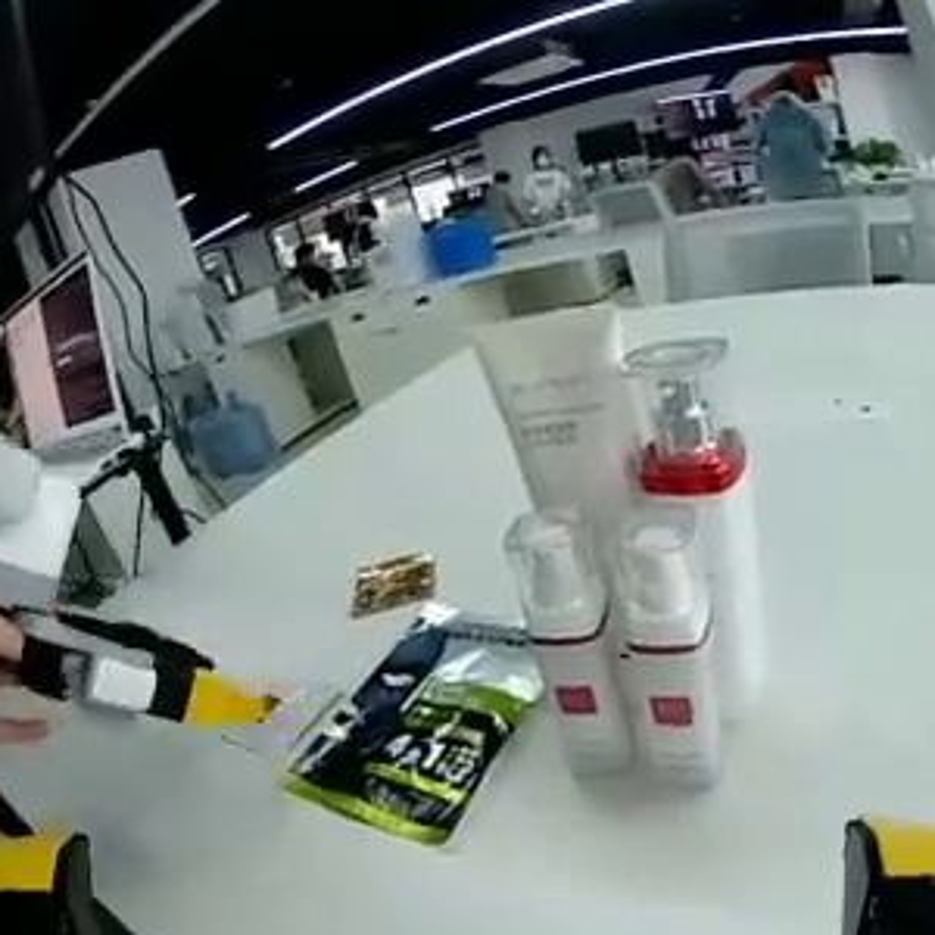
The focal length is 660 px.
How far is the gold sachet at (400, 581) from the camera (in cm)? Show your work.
True size ~ 6.3 cm
Edges: (354, 592), (433, 574)
Apparent size = sqrt((433 - 354)**2 + (592 - 574)**2) = 81 px
Distance = focal length * true size / apparent size = 660 * 6.3 / 81 = 51.3 cm
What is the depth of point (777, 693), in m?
0.277
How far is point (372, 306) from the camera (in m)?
2.911
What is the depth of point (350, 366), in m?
3.128
